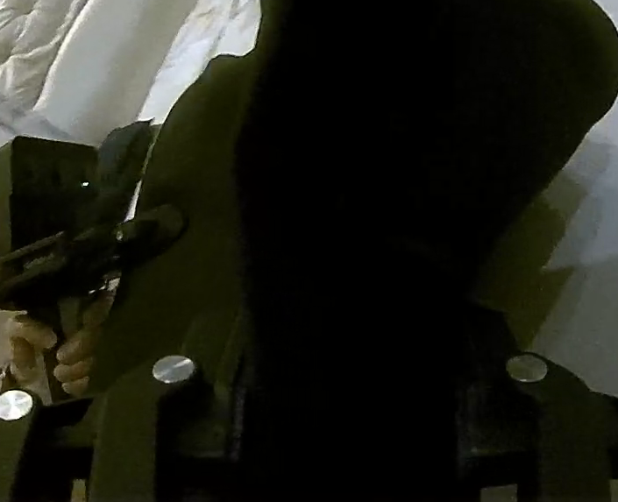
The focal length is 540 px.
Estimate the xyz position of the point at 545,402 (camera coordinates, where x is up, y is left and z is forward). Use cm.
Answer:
(-2.4, -3.4, 7.3)

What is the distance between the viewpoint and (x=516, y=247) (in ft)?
0.581

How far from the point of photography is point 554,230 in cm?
16.5

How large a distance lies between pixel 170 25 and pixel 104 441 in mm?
1360

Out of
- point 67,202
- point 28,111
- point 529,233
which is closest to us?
point 529,233

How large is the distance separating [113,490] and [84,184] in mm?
365

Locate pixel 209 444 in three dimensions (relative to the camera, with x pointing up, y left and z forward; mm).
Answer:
(-29, 14, 74)

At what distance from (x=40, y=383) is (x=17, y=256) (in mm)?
108

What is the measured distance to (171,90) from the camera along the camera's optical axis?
3.357ft

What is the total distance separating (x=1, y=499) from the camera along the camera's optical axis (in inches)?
2.28

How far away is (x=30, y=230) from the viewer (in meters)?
0.337

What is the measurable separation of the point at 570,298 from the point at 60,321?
0.312m

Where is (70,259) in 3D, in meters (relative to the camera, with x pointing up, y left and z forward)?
(-0.010, 0.136, 0.289)

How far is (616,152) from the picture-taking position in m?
0.151

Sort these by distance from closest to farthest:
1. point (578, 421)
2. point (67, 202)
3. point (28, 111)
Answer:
point (578, 421)
point (67, 202)
point (28, 111)

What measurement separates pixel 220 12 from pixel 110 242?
0.868 metres

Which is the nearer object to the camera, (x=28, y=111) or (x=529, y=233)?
(x=529, y=233)

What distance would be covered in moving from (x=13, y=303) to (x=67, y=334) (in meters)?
0.042

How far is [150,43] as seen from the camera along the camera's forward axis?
124.0 centimetres

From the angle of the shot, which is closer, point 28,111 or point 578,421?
point 578,421

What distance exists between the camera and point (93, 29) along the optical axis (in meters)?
1.195

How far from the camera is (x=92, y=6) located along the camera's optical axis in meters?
1.197

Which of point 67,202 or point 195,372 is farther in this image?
point 67,202
